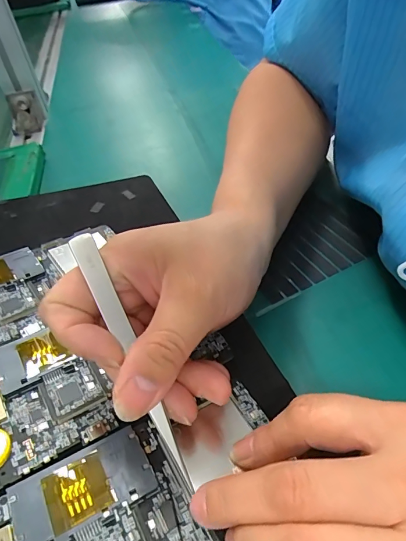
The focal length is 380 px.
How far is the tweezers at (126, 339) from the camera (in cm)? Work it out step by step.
Edge pixels: (78, 235), (191, 487)
Actual span parallel to the image plane ≈ 12.4 cm
Span in the image = √((191 - 78)² + (487 - 235)²) = 276 px
Depth = focal length × actual span / span in the image = 380 × 12.4 / 276 = 17.1 cm
